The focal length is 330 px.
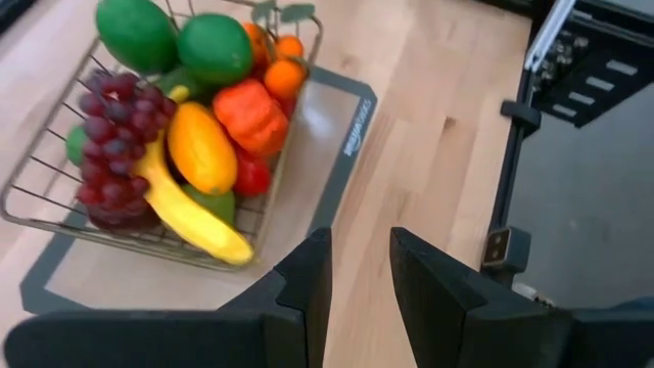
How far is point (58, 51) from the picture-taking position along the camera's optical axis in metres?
0.464

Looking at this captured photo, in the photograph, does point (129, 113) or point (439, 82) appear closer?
point (129, 113)

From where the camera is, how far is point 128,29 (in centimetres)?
30.4

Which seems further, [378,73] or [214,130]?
[378,73]

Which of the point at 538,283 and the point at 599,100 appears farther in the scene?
the point at 538,283

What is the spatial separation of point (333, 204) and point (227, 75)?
195 millimetres

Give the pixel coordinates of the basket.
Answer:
(61, 194)

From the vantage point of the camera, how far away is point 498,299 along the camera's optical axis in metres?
0.061

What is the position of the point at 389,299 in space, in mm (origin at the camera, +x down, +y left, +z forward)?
(128, -69, 380)

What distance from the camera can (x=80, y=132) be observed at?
29.3 centimetres

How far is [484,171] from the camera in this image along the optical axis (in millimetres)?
449

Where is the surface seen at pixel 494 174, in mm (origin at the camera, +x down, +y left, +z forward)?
(-18, -224, 448)

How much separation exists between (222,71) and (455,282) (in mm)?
291

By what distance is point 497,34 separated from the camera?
1.776ft

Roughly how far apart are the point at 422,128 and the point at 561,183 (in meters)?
1.273

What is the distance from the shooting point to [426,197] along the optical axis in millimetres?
428

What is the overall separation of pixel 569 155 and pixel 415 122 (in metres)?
1.364

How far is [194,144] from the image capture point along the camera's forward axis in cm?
30.3
